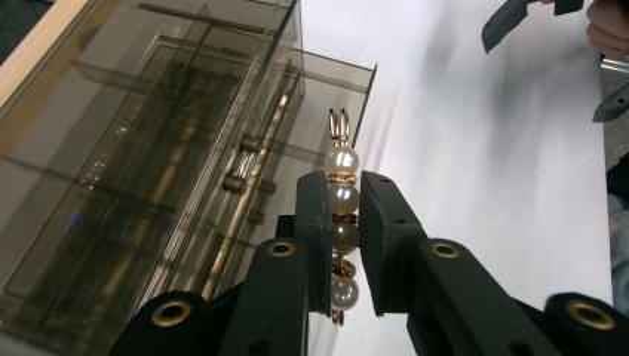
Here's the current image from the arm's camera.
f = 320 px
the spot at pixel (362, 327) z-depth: 23.2 cm
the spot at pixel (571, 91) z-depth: 30.7 cm
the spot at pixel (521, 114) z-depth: 29.8 cm
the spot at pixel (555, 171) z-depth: 27.7 cm
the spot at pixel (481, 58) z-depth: 32.1 cm
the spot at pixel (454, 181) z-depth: 27.4 cm
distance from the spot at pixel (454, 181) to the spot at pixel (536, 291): 10.1 cm
